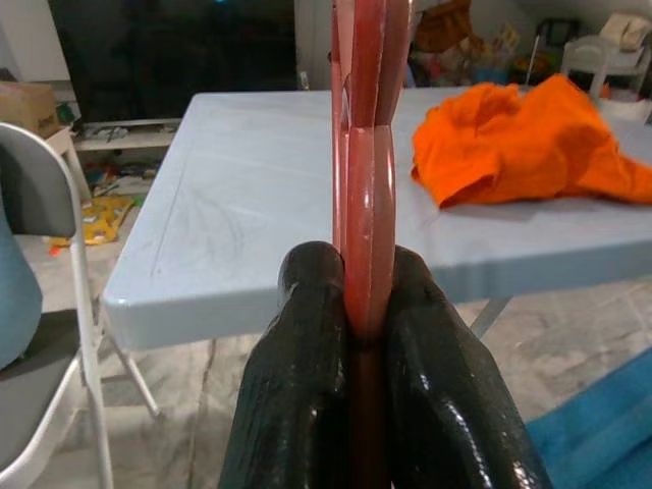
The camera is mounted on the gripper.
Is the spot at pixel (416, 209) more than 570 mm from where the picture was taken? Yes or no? No
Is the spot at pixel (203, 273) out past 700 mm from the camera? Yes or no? No
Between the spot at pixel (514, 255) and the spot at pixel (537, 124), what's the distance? 154 mm
